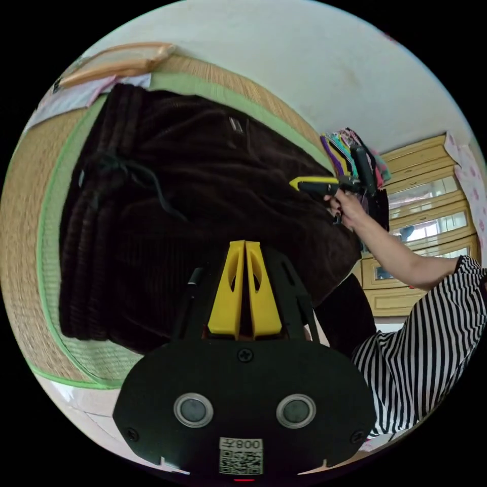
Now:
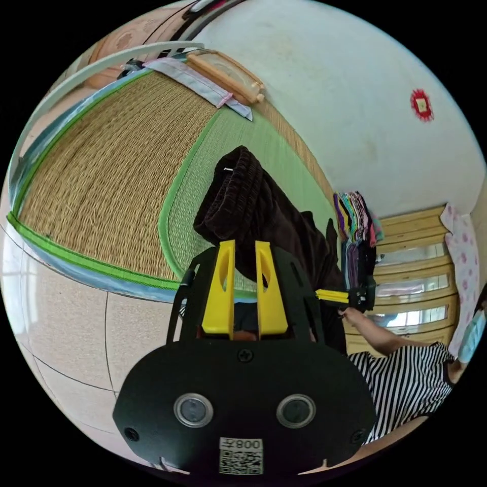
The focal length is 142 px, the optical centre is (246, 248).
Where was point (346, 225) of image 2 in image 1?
[346, 171]
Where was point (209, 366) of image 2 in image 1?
on the gripper
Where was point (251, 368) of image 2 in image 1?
on the gripper
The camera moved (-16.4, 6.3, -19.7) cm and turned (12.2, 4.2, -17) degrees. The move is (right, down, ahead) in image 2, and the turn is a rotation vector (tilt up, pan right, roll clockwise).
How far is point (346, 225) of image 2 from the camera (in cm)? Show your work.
Same point in image 1: (346, 171)
Lens distortion: too large to triangulate
Depth by eye ≈ 124.6 cm
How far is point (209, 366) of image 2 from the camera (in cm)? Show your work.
Same point in image 1: it moves with the camera, so can't triangulate
Depth by eye ≈ 4.3 cm
